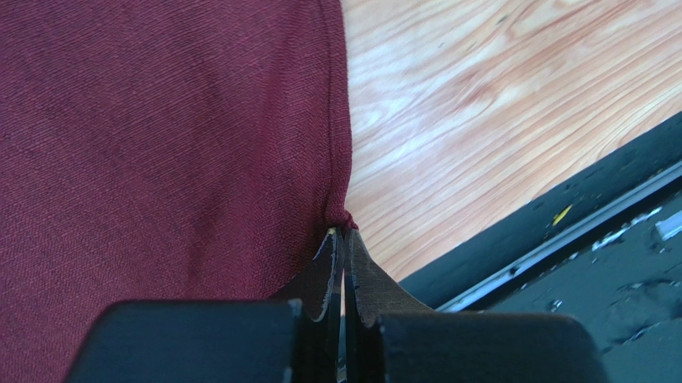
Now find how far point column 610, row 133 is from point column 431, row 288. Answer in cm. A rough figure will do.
Roughly 12 cm.
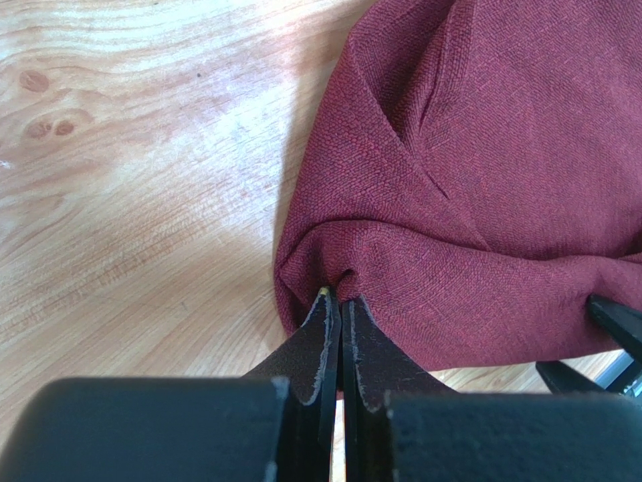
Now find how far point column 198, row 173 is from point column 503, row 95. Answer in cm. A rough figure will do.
Roughly 12 cm.
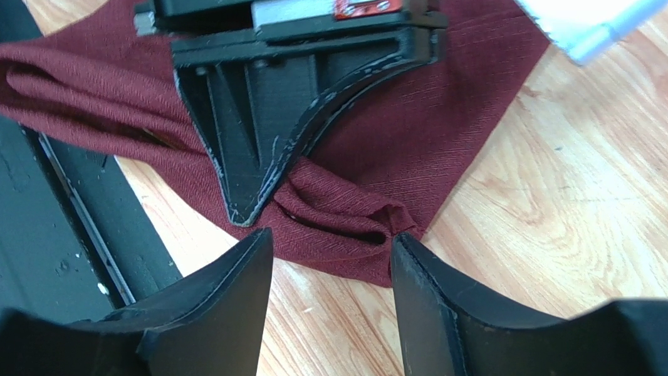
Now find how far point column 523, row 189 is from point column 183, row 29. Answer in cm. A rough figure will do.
Roughly 17 cm.
